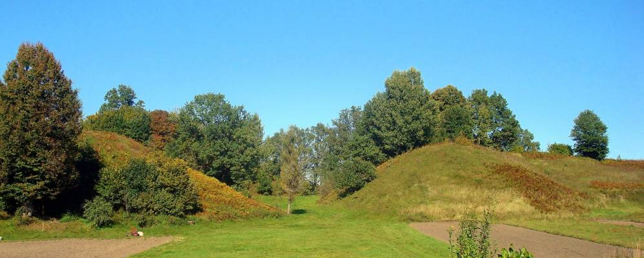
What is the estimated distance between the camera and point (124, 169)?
27.9m

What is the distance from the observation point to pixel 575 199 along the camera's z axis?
36.2 m

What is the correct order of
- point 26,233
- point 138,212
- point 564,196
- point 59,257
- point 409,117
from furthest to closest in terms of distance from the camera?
point 409,117 > point 564,196 > point 138,212 > point 26,233 > point 59,257

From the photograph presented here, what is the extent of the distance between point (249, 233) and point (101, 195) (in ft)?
33.1

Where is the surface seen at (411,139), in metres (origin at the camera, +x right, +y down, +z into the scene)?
(12.17, 1.44, 59.03)

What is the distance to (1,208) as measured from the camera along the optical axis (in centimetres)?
2334

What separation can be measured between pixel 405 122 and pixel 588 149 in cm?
3632

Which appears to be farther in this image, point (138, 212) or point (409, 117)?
point (409, 117)

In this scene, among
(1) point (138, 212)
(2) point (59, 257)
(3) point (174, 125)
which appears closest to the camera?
(2) point (59, 257)

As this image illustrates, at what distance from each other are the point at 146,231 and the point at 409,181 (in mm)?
26619

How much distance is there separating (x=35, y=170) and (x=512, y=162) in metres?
41.1

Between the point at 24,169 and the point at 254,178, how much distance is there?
1260 inches

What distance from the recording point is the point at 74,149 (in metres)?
26.4

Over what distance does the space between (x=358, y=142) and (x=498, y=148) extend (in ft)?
85.2

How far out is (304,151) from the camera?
38.6 metres

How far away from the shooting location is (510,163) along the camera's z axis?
144 ft

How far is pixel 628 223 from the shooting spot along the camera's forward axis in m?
27.6

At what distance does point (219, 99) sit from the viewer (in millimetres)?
52125

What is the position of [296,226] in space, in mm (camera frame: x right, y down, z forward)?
(-1673, 6296, 28203)

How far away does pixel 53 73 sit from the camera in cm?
2506

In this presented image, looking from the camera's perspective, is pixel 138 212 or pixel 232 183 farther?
pixel 232 183

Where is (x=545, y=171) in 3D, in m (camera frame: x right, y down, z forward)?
(24.55, 4.72, 47.84)

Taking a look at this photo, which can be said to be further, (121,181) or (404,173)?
(404,173)
